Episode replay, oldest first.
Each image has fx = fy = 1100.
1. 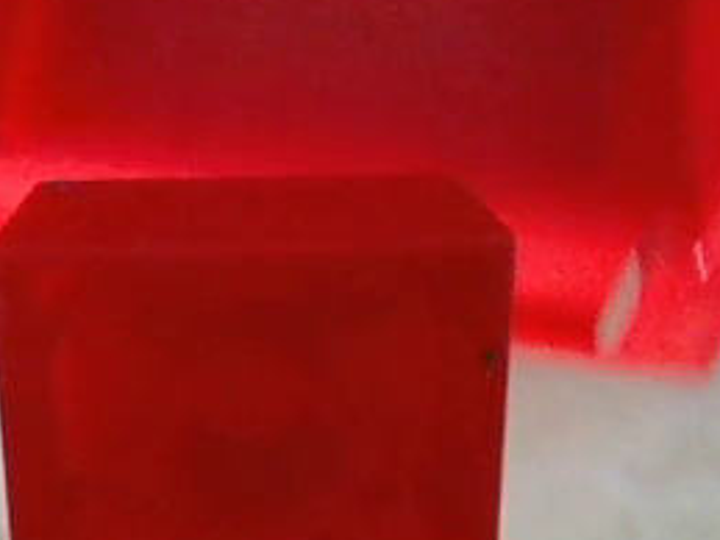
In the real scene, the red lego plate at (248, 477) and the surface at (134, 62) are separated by 132 mm, point to point.
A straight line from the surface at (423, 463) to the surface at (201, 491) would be 13 mm long.
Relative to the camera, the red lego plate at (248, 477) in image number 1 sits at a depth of 63 mm.
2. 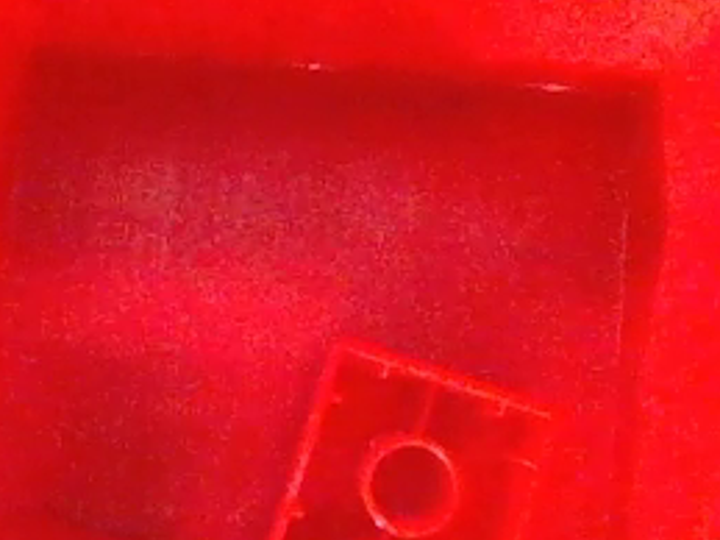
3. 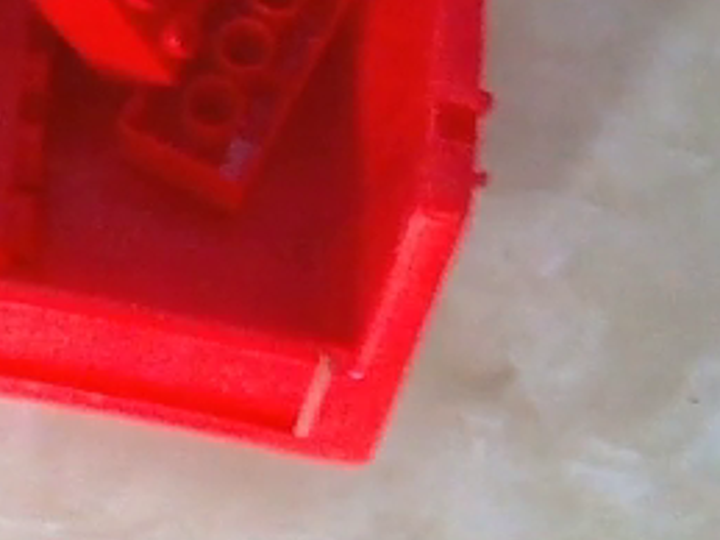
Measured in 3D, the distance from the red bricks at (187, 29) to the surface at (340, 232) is 56 mm.
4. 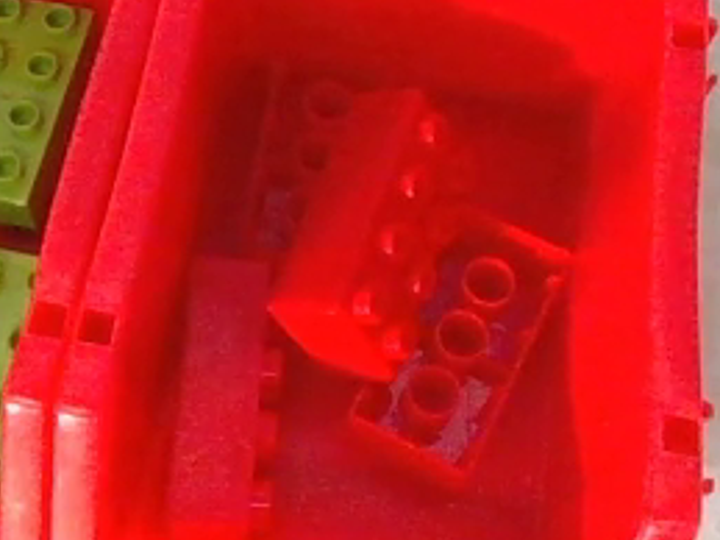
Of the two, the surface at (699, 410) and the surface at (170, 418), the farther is the surface at (170, 418).
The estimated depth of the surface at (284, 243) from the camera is 276 mm.
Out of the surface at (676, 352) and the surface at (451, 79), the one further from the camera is the surface at (451, 79).
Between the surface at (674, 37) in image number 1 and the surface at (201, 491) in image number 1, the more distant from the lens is the surface at (674, 37) in image number 1.
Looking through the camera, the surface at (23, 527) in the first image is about 62 mm away.
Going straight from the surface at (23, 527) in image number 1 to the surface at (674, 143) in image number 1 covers 113 mm.
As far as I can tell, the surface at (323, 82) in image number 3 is 260 mm from the camera.
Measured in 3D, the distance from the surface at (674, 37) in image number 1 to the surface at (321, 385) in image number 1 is 113 mm.
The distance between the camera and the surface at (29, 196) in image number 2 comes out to 170 mm.
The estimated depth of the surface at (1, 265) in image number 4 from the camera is 271 mm.
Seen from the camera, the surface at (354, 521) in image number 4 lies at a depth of 273 mm.
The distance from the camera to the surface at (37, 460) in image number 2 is 166 mm.
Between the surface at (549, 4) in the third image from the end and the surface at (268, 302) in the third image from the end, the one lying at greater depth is the surface at (268, 302) in the third image from the end.
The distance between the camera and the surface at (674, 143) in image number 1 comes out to 151 mm.
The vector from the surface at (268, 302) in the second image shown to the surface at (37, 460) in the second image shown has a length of 44 mm.
